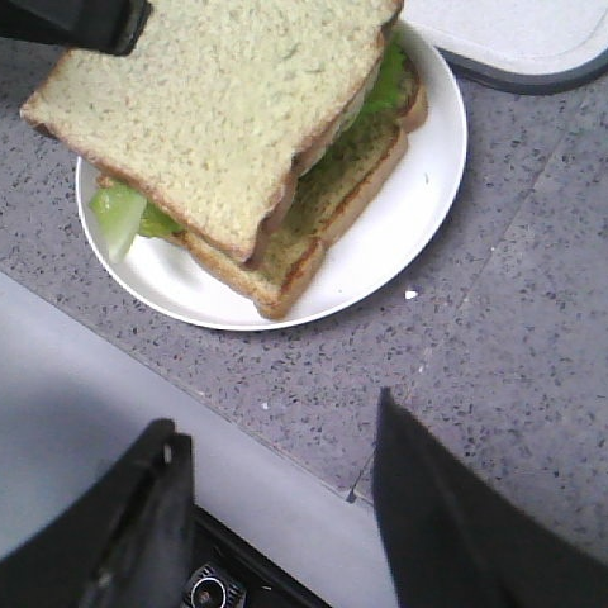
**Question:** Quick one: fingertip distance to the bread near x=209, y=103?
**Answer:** Approximately 16.3cm.

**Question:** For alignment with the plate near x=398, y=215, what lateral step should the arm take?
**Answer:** 5.4cm right, more or less.

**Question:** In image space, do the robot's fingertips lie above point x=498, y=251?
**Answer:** No.

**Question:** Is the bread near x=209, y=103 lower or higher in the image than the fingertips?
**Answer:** The bread near x=209, y=103 is higher in the image.

